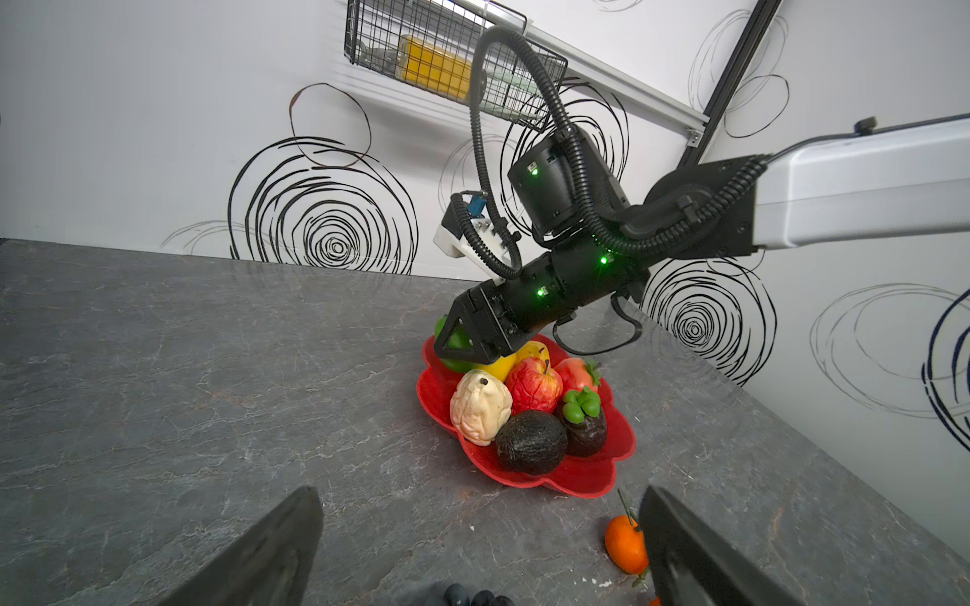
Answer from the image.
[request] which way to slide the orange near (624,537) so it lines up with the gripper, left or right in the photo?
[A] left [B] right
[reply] [A] left
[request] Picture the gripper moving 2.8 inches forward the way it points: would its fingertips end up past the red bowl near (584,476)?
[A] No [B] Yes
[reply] [A] No
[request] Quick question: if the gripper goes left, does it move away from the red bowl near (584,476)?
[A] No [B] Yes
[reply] [B] Yes
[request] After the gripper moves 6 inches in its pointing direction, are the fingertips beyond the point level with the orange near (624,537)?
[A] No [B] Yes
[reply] [B] Yes
